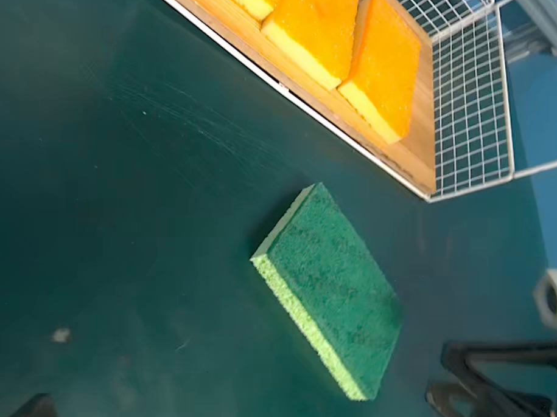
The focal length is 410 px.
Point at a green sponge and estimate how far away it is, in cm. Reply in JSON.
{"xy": [319, 270], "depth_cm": 24.5}
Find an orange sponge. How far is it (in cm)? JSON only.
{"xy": [380, 85], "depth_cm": 31.5}
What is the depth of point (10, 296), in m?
0.161
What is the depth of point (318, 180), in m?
0.291
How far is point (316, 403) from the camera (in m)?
0.243
